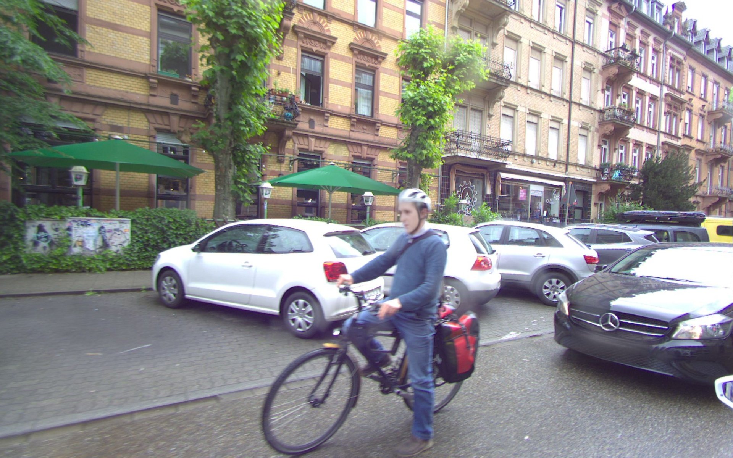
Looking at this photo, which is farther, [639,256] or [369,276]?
[639,256]

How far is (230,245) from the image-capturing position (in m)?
5.35

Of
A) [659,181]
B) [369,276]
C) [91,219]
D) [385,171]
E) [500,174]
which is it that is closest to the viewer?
[369,276]

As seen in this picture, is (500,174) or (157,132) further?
(500,174)

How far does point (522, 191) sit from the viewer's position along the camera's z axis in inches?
848

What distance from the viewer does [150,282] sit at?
22.8ft

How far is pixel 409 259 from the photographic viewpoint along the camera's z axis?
2477 millimetres

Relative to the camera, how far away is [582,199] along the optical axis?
24.6m

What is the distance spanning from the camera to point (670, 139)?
100 ft

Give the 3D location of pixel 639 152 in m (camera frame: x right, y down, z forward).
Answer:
(20.23, -5.67, 28.16)

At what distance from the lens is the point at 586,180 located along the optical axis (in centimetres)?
2440

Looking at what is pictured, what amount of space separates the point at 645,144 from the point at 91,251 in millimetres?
35000

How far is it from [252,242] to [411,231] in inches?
129

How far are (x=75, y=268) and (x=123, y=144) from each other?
3.53 m

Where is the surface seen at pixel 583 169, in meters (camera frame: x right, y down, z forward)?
(13.84, -3.86, 24.30)

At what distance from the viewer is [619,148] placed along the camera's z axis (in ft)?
89.1

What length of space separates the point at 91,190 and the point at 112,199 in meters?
0.56

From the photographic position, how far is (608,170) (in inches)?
943

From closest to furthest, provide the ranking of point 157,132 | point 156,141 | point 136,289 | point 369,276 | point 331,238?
point 369,276 < point 331,238 < point 136,289 < point 156,141 < point 157,132

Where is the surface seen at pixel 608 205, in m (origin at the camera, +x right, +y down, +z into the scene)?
(14.80, -1.59, 23.30)

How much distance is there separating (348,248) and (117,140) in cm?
829

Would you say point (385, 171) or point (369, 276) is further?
point (385, 171)

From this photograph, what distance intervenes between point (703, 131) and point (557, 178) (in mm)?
22901
